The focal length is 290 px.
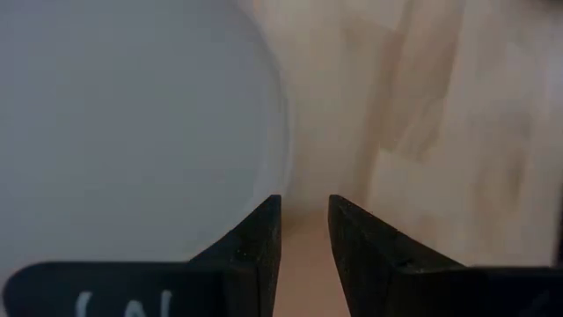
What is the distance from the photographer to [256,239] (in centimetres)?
7.0

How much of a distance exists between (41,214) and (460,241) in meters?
0.269

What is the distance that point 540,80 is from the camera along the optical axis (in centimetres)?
25.0

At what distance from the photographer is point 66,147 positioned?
0.135 m

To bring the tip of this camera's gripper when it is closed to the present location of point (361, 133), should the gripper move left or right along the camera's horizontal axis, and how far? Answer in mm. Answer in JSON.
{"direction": "right", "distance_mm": 42}

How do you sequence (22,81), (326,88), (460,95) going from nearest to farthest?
(22,81)
(326,88)
(460,95)

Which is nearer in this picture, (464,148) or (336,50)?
(336,50)

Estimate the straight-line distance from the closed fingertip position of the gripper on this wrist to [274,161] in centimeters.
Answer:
6.5

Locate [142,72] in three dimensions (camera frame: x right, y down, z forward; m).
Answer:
(-0.073, -0.046, 0.146)

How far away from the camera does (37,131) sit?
0.431 feet

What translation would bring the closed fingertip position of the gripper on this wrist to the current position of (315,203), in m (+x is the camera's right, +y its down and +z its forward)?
(0.010, 0.008, 0.069)

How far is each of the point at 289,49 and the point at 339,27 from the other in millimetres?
40

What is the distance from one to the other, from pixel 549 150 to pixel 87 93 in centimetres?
35.6

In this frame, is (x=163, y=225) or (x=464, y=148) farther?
(x=464, y=148)

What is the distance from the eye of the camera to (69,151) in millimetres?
136

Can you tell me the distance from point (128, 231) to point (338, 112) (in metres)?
0.138

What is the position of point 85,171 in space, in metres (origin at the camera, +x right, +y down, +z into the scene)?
(-0.096, 0.005, 0.138)

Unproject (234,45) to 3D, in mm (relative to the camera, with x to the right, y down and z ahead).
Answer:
(-28, -66, 162)

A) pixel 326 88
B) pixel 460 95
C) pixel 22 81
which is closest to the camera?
pixel 22 81

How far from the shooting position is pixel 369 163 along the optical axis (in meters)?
0.192

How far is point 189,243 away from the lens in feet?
0.505

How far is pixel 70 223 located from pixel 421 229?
21.7 centimetres

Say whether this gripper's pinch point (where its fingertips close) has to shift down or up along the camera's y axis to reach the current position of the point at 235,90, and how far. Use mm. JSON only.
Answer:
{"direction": "up", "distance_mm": 59}

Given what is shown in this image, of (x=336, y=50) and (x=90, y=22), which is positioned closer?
(x=90, y=22)

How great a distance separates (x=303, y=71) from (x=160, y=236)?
12.5 centimetres

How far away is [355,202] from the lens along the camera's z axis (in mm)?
189

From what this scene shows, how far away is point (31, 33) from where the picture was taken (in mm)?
131
